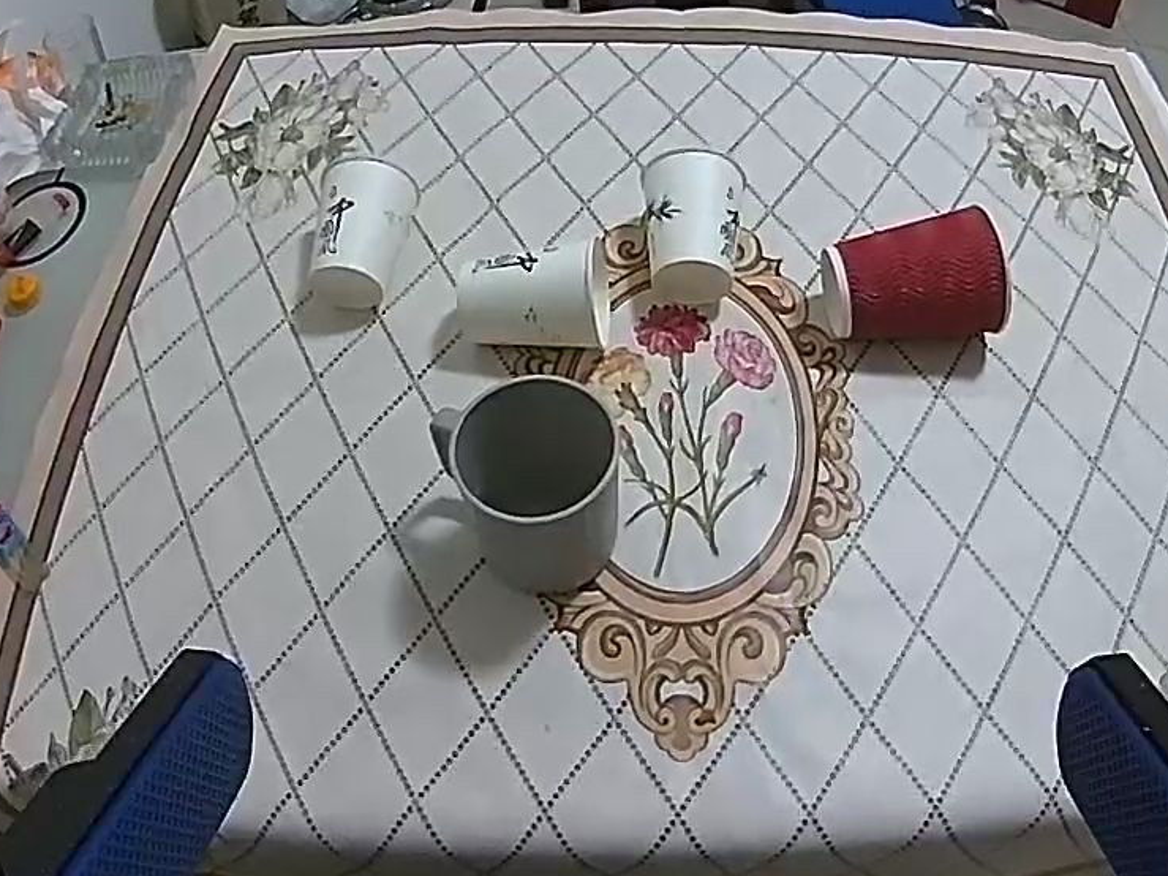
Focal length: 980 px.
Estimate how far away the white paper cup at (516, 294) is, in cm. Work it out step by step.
Physical size ~ 9.8 cm
Endpoints: (457, 294), (609, 294)
Size in the image = 609 - 457 = 152 px
Distance from the camera = focal length * physical size / size in the image = 980 * 9.8 / 152 = 63.2 cm
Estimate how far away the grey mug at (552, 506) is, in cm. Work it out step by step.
Physical size ~ 11.9 cm
Endpoints: (506, 381), (582, 585)
Size in the image = sqrt((582 - 506)**2 + (585 - 381)**2) = 218 px
Distance from the camera = focal length * physical size / size in the image = 980 * 11.9 / 218 = 53.5 cm
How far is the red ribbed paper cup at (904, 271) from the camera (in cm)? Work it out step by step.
Physical size ~ 7.8 cm
Endpoints: (893, 226), (922, 342)
Size in the image = sqrt((922 - 893)**2 + (342 - 226)**2) = 120 px
Distance from the camera = focal length * physical size / size in the image = 980 * 7.8 / 120 = 63.7 cm
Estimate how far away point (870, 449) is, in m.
0.601
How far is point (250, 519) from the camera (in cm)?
56.6
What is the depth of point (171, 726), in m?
0.090
